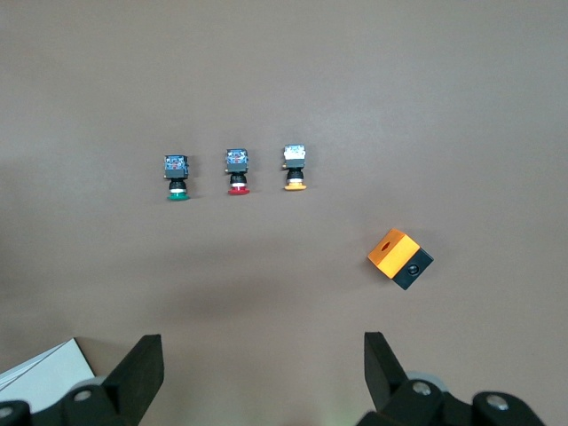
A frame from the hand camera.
the block near (x=401, y=259) measured width:
9 centimetres
